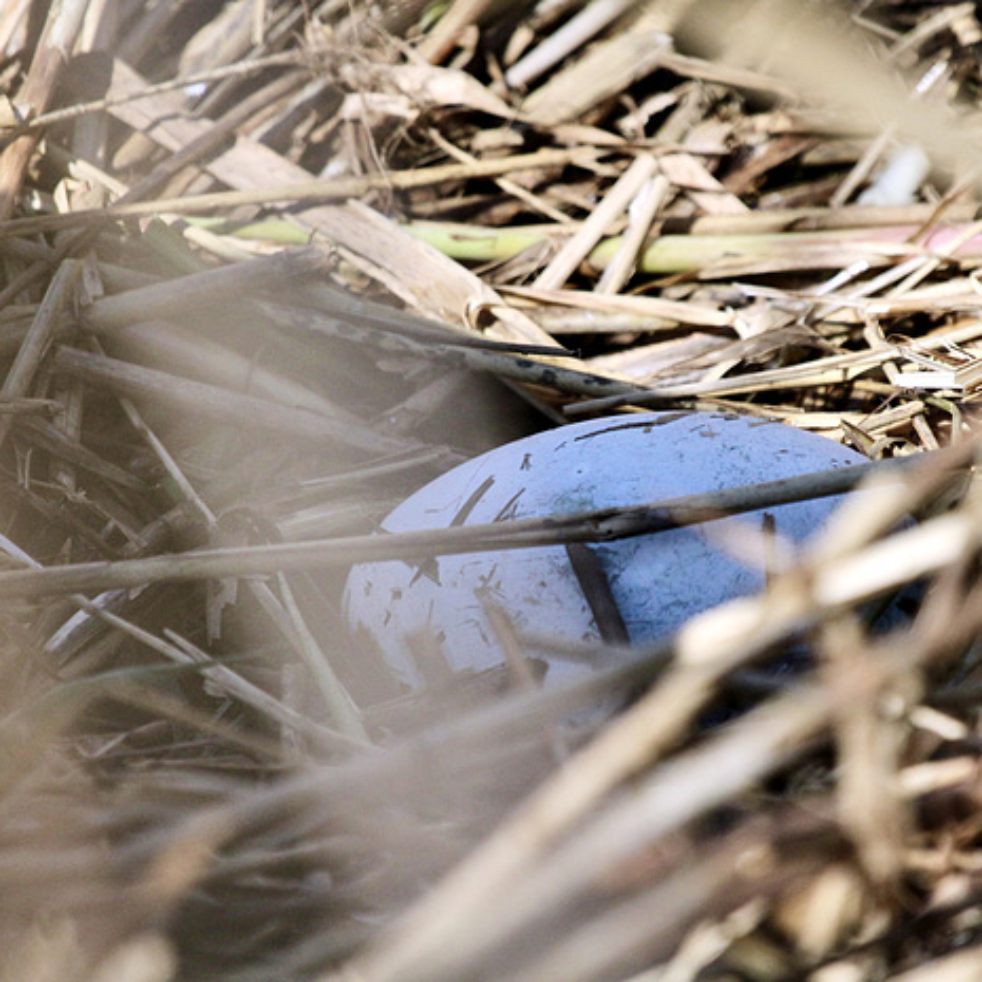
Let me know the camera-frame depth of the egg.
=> Approx. 33.2cm
